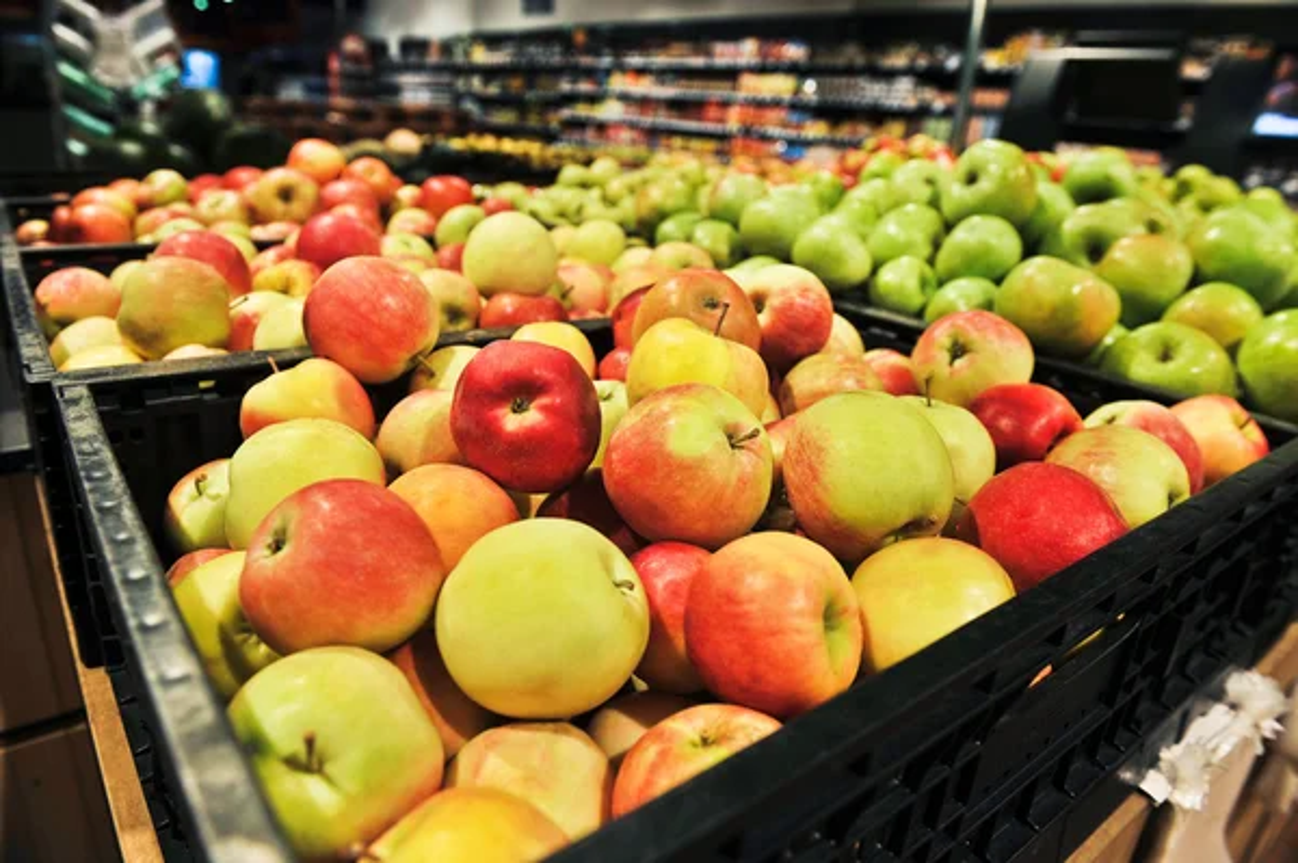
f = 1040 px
### Planning a pinch grasp on the green apple at (x=541, y=619): how wide is it, in cm?
The estimated width of the green apple at (x=541, y=619) is 7.8 cm.

### Does the red apple at (x=340, y=569) measure less than 5 cm from side to side?
nope

### Tell me how far into the scene the red apple at (x=340, y=569) sits, measured from the camera. I need it in cm.
The red apple at (x=340, y=569) lies at roughly 38.6 cm from the camera.

